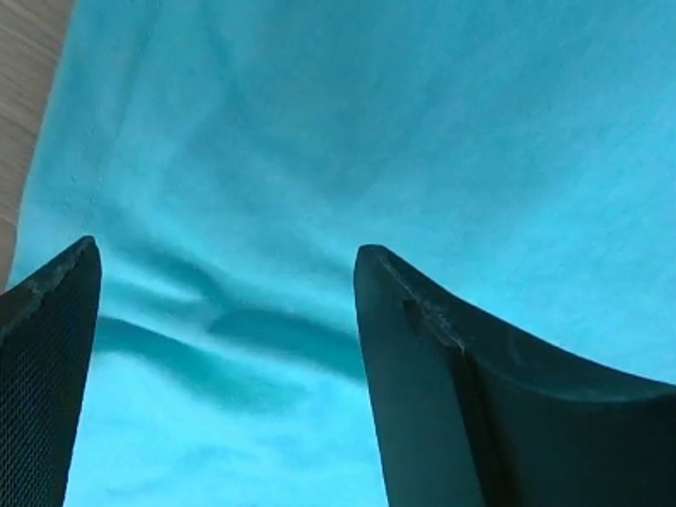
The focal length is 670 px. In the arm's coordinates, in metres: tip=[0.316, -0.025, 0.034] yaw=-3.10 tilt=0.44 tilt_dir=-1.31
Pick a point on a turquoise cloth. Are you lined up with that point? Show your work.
Turquoise cloth: pixel (456, 17)
Where the gripper would land: (243, 210)
Offset right in the image: about 0.046 m
Offset up in the image: about 0.050 m
Image right, in the arm's axes = (cos(yaw), sin(yaw)) = (cos(-3.10), sin(-3.10)) = (-0.999, -0.042)
Image up, in the arm's axes = (-sin(yaw), cos(yaw)) = (0.042, -0.999)
Move = offset right * image right + offset up * image up = 0.046 * (-0.999, -0.042) + 0.050 * (0.042, -0.999) = (-0.044, -0.052) m
Goal = tip + move = (0.316, -0.025) + (-0.044, -0.052) = (0.272, -0.077) m
Length of the move = sqrt((-0.044)^2 + (-0.052)^2) = 0.068 m
Lined up (within 0.02 m)? 0.068 >= 0.02, so no
